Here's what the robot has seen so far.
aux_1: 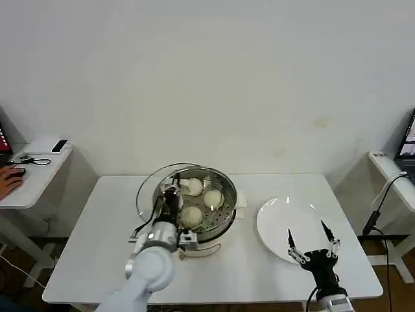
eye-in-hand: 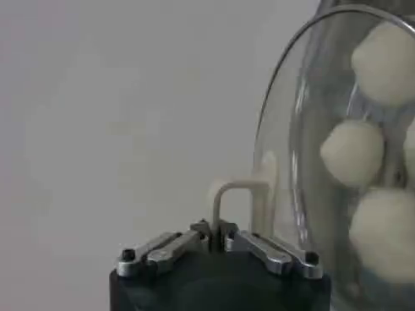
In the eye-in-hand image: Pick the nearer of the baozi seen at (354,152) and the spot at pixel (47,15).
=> the baozi seen at (354,152)
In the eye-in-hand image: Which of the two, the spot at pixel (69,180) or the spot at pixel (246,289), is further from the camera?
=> the spot at pixel (69,180)
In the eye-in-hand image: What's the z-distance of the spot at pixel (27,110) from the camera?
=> roughly 534 mm
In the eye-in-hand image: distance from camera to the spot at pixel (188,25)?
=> roughly 534 mm
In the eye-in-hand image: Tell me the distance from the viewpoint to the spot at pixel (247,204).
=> roughly 552 mm
